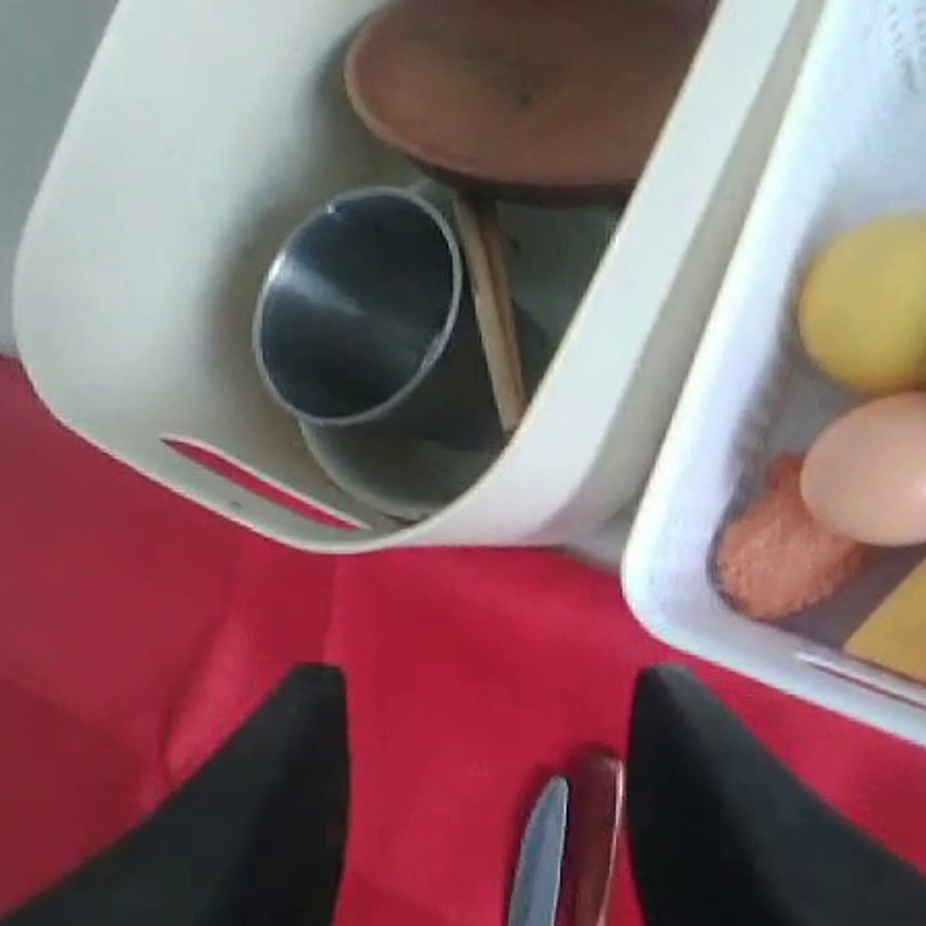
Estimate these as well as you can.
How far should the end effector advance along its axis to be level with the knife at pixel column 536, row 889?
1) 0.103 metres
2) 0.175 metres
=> 2
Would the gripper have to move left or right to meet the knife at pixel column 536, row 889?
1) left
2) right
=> 2
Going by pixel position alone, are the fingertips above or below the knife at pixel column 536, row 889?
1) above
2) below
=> 1
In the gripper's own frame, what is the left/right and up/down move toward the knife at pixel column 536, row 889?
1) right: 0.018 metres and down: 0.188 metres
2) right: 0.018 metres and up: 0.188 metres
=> 1
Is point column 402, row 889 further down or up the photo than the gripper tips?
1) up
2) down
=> 2
